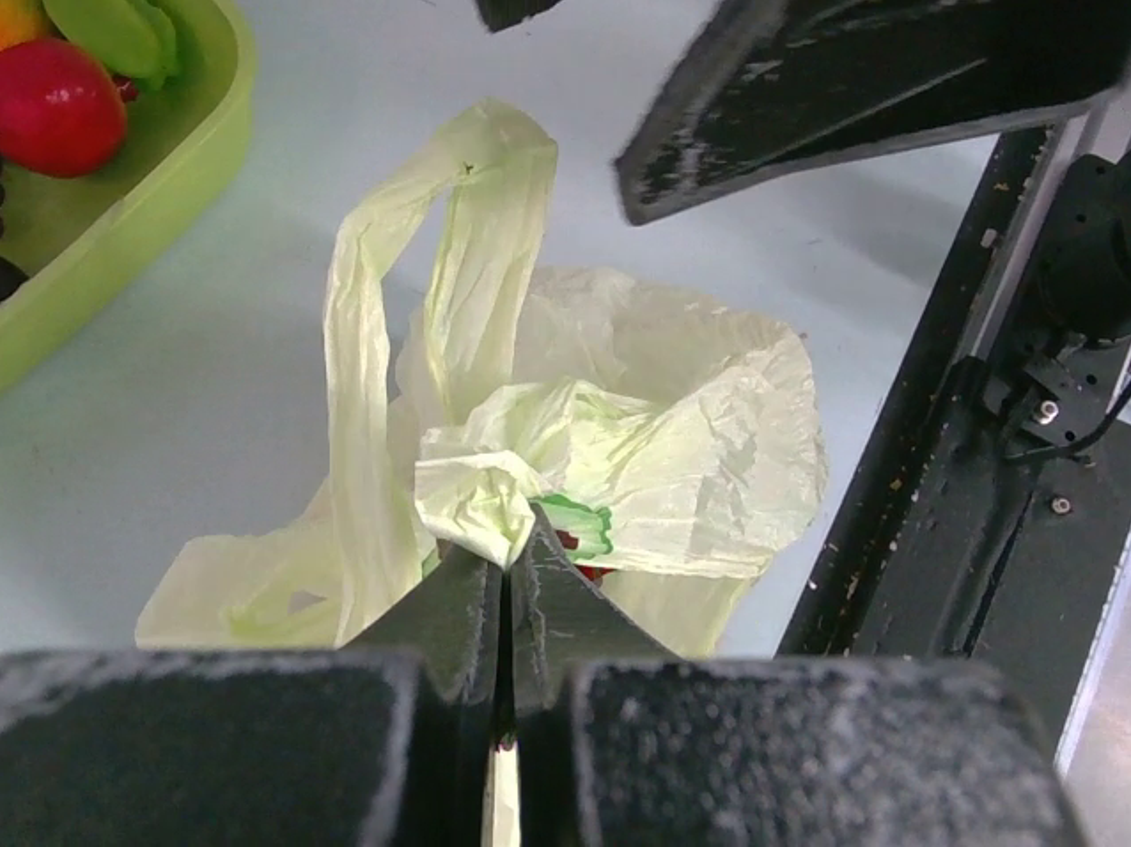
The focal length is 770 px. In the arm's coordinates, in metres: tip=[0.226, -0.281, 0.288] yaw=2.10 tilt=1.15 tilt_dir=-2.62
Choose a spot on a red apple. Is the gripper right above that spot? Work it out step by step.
Red apple: at (52, 112)
Going straight down, the gripper lands at: (511, 520)
Error right in the image: about -0.250 m
Error up in the image: about 0.258 m
Image right, in the arm's axes = (cos(yaw), sin(yaw)) = (cos(2.10), sin(2.10)) = (-0.505, 0.863)
Image up, in the arm's axes = (-sin(yaw), cos(yaw)) = (-0.863, -0.505)
Move = error right * image right + error up * image up = -0.250 * (-0.505, 0.863) + 0.258 * (-0.863, -0.505) = (-0.096, -0.346) m
Target = tip + move = (0.226, -0.281) + (-0.096, -0.346) = (0.130, -0.627) m
Distance to move = sqrt((-0.096)^2 + (-0.346)^2) = 0.359 m
Lined up (within 0.02 m)? 0.359 >= 0.02, so no
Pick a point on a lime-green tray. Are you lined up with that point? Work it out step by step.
Lime-green tray: at (78, 254)
Going straight down, the gripper lands at: (511, 520)
Error right in the image: about -0.215 m
Error up in the image: about 0.165 m
Image right, in the arm's axes = (cos(yaw), sin(yaw)) = (cos(2.10), sin(2.10)) = (-0.505, 0.863)
Image up, in the arm's axes = (-sin(yaw), cos(yaw)) = (-0.863, -0.505)
Move = error right * image right + error up * image up = -0.215 * (-0.505, 0.863) + 0.165 * (-0.863, -0.505) = (-0.034, -0.269) m
Target = tip + move = (0.226, -0.281) + (-0.034, -0.269) = (0.192, -0.550) m
Distance to move = sqrt((-0.034)^2 + (-0.269)^2) = 0.271 m
Lined up (within 0.02 m)? 0.271 >= 0.02, so no
